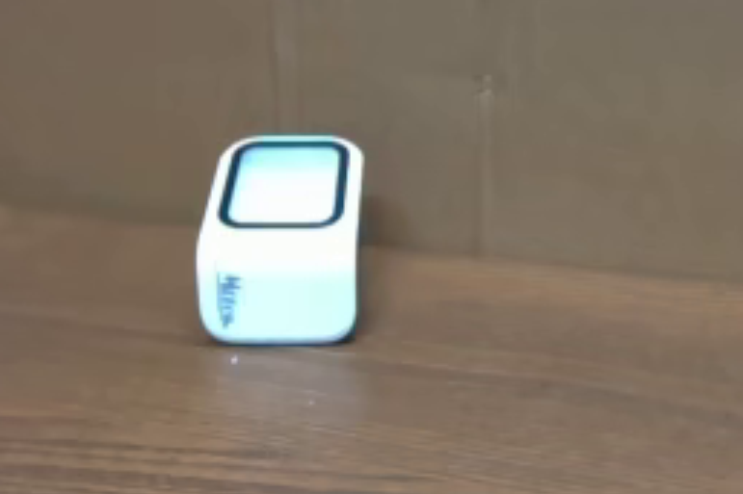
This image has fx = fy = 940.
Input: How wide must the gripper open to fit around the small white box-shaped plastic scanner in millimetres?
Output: 87 millimetres.
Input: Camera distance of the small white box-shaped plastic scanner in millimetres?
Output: 522 millimetres.
